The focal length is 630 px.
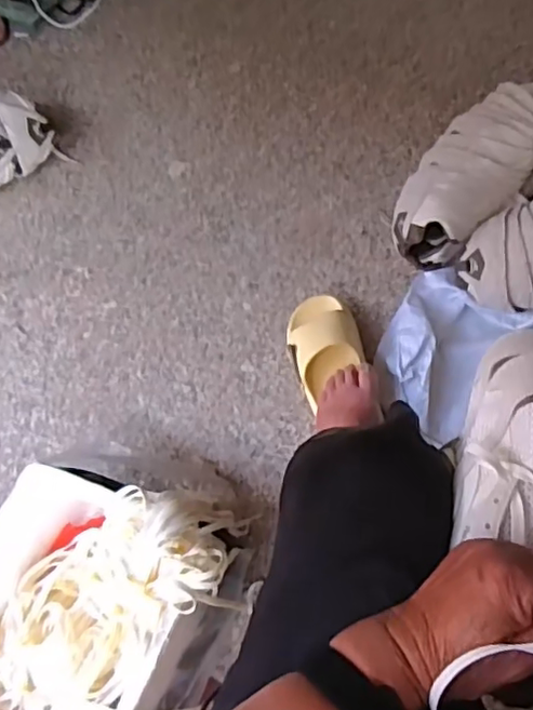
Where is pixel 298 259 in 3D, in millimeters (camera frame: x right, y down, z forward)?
(57, -153, 1036)

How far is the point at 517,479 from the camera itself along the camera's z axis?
1.277 ft

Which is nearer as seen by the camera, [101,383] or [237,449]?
[237,449]

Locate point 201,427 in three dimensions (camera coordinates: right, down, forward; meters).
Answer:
(-0.090, 0.108, 0.944)

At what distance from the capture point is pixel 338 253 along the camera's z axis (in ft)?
3.369

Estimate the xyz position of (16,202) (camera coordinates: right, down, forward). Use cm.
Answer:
(-42.4, -26.2, 118.6)

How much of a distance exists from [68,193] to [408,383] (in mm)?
692

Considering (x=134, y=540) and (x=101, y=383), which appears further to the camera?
(x=101, y=383)

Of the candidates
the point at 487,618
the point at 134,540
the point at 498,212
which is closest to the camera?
the point at 487,618

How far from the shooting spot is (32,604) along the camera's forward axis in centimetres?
78.4

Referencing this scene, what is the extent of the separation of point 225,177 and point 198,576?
0.711 meters

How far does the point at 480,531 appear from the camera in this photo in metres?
0.387

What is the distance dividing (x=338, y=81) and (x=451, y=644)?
3.594 feet

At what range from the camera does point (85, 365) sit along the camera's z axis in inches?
40.46

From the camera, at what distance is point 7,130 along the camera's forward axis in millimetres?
1113

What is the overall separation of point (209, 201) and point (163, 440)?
16.69 inches

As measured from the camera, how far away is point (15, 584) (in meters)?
0.793

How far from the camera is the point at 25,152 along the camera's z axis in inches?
45.01

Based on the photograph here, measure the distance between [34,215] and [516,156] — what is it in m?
0.804

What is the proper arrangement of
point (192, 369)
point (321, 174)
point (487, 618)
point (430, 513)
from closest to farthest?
1. point (487, 618)
2. point (430, 513)
3. point (192, 369)
4. point (321, 174)

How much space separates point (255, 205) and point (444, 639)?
887 millimetres

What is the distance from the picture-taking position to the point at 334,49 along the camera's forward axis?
1222mm

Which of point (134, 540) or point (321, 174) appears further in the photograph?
point (321, 174)
